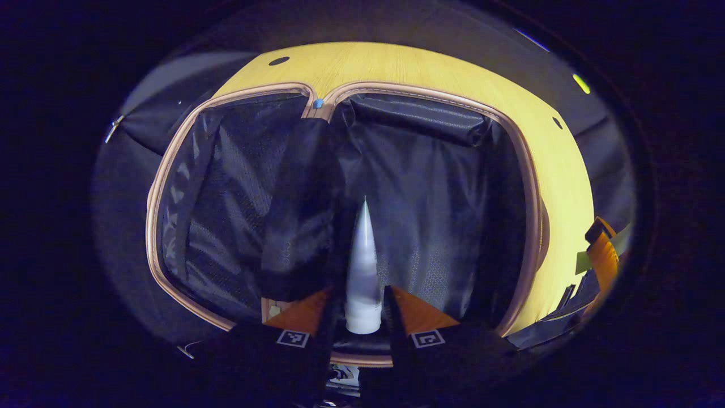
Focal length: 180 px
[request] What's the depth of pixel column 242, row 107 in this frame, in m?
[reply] ~0.173 m.
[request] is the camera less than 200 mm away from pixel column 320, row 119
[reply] Yes.
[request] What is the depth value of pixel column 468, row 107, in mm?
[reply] ~156 mm.
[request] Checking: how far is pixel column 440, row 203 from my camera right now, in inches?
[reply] ~7.6 in.
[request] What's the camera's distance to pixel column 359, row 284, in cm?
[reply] ~11.7 cm.
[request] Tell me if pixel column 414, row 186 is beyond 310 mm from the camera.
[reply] No.
